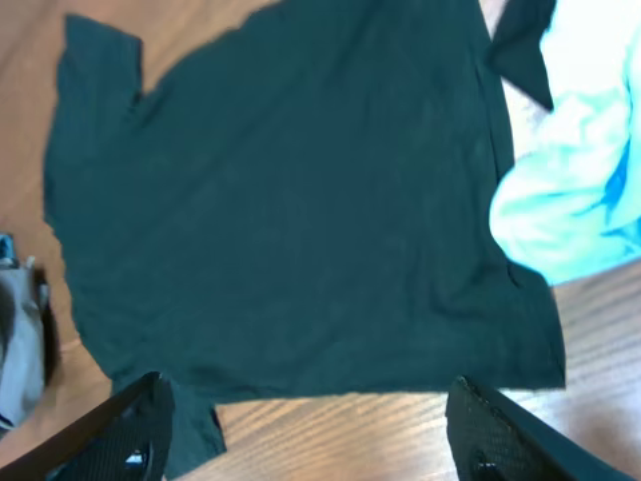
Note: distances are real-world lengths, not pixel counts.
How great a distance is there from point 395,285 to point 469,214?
87 millimetres

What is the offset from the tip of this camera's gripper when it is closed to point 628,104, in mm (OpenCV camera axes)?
(190, -117, 171)

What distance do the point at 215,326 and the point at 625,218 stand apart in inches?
15.11

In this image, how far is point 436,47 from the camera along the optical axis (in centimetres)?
33.8

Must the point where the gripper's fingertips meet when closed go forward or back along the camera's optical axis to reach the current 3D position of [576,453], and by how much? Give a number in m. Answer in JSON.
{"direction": "back", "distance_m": 0.034}

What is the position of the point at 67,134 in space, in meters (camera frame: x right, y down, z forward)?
(-0.320, -0.134, 0.535)

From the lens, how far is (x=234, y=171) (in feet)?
1.431

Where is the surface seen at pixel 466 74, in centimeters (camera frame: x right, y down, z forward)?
(11.2, -12.7, 33.2)

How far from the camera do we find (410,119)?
356mm

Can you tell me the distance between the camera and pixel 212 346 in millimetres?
482

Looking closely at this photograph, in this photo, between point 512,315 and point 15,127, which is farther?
point 15,127

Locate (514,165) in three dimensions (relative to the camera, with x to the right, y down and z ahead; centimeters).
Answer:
(14.5, -5.6, 32.6)

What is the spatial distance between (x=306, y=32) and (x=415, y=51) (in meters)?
0.102

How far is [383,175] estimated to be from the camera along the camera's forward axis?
1.220 feet

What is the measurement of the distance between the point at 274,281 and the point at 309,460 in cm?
19.2

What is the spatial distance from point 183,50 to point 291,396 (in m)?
0.374

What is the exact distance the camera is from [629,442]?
32.3cm

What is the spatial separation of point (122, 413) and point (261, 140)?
37.0 cm

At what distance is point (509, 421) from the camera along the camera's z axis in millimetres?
70

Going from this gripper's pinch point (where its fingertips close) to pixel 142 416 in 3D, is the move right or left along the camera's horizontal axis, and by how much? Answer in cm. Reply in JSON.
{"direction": "left", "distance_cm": 3.0}

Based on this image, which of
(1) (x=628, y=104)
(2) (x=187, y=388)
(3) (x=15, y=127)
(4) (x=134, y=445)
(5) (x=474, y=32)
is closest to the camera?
(4) (x=134, y=445)

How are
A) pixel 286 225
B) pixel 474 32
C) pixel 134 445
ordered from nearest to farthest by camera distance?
1. pixel 134 445
2. pixel 474 32
3. pixel 286 225

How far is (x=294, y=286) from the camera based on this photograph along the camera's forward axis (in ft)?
1.398

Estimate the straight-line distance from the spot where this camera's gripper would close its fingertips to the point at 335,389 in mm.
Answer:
347

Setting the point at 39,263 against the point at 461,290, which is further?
the point at 39,263

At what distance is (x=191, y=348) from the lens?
49.7 centimetres
